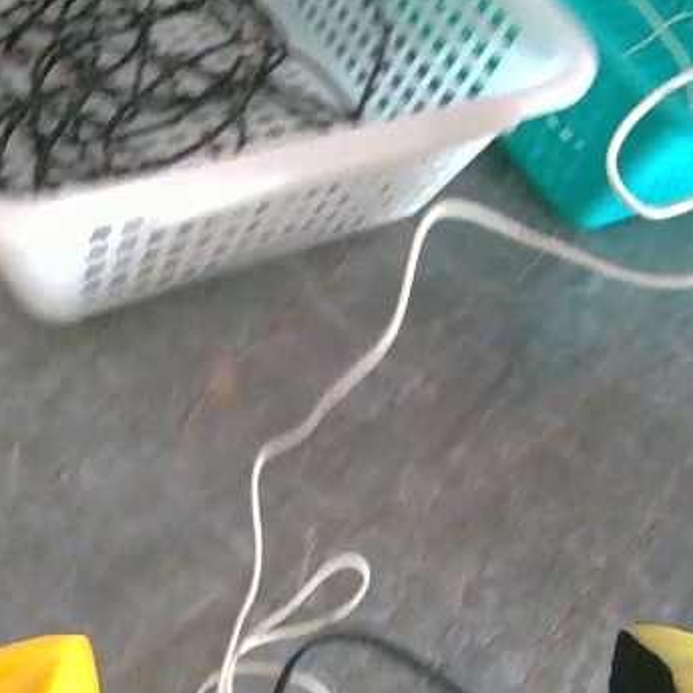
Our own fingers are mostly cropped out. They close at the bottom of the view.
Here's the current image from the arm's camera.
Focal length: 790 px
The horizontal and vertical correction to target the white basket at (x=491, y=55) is 6.0 cm right and 5.0 cm up.
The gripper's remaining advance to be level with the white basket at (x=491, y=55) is 30.4 cm.
